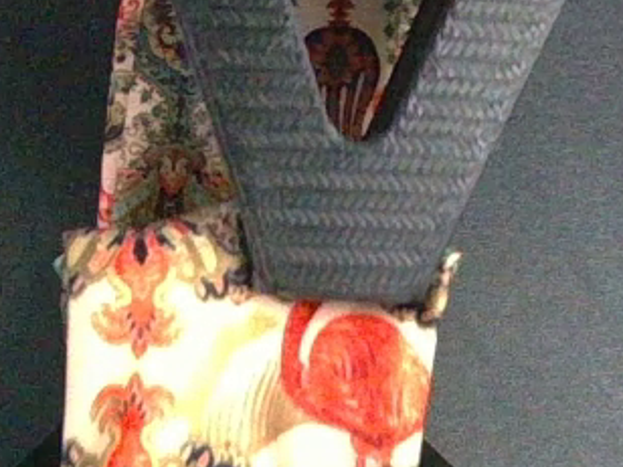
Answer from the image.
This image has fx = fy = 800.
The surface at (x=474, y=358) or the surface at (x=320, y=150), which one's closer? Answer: surface at (x=320, y=150)
